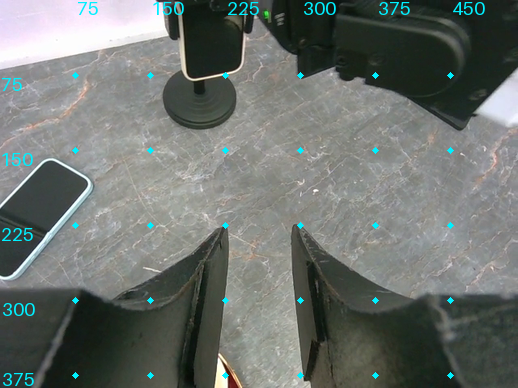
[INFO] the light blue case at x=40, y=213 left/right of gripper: left
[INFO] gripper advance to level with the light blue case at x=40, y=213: 6.0 inches
